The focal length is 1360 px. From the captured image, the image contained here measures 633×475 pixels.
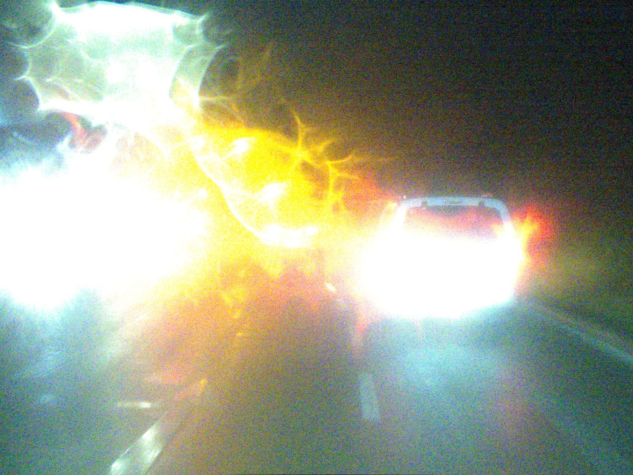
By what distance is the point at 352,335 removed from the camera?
1656 cm

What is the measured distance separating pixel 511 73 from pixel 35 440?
8532 millimetres

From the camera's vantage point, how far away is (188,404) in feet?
36.7

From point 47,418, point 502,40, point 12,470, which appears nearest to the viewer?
point 12,470

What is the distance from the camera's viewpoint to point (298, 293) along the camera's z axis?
16.3 meters

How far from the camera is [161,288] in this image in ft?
173

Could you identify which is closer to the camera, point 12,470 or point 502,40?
point 12,470

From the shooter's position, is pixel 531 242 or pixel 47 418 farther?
pixel 531 242

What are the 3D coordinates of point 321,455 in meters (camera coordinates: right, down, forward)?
(0.03, 1.42, 8.88)

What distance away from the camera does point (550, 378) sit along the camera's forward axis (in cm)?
1618

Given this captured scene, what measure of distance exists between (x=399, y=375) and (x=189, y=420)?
6.29m

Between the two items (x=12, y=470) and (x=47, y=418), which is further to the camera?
(x=47, y=418)

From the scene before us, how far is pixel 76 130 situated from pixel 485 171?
37694 millimetres

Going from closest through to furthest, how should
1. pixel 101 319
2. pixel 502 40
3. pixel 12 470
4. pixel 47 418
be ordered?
pixel 12 470
pixel 47 418
pixel 502 40
pixel 101 319

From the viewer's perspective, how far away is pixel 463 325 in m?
16.2

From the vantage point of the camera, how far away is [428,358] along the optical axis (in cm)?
1615

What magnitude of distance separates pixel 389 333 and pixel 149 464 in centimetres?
796

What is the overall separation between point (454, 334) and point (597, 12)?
23.9 m

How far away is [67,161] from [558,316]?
126ft

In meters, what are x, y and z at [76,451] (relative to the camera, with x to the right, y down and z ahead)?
(-1.57, 1.39, 8.87)

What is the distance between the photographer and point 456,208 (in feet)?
53.7

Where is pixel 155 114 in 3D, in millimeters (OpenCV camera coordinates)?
(-6260, -4765, 52734)

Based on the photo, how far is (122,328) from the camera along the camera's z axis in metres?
52.6
